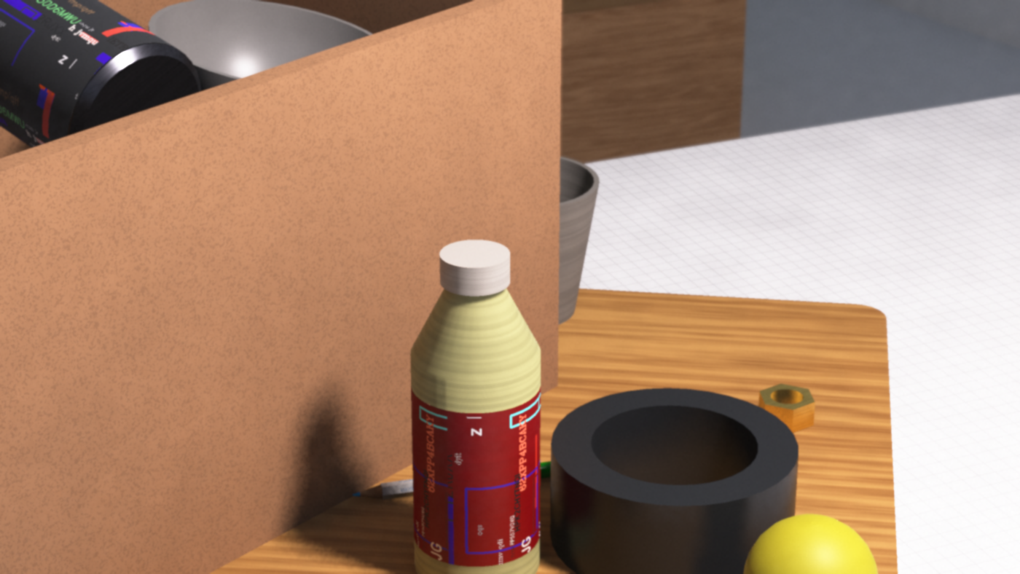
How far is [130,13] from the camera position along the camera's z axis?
1185 millimetres

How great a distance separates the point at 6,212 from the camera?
839 millimetres

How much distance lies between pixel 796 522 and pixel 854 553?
2.7 centimetres

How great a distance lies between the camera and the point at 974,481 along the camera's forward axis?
106.1 centimetres

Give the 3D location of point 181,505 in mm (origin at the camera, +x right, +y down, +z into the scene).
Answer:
(-144, 96, 958)

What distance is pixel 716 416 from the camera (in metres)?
1.023

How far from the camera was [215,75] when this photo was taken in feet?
3.330

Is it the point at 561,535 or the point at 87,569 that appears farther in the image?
the point at 561,535

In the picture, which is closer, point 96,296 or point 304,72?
point 96,296

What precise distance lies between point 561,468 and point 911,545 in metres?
0.169

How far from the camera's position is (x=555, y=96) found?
1.083 meters

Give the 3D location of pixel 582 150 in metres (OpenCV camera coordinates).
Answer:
(0.109, -0.206, 3.290)

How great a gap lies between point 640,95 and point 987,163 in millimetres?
1859

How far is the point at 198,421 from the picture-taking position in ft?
3.121

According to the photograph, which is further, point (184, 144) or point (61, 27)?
point (61, 27)

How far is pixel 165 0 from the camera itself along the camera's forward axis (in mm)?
1202

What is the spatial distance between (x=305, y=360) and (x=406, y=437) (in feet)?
0.305
